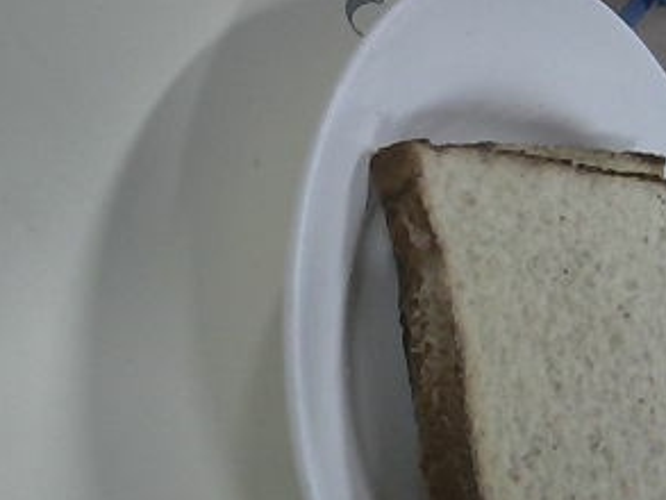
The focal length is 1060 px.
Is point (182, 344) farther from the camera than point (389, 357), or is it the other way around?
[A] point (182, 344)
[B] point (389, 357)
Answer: [B] point (389, 357)
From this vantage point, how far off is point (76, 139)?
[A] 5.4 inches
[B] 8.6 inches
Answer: [B] 8.6 inches
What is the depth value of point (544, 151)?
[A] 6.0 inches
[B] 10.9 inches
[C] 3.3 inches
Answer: [B] 10.9 inches
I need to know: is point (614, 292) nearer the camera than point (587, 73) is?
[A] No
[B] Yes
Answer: [B] Yes
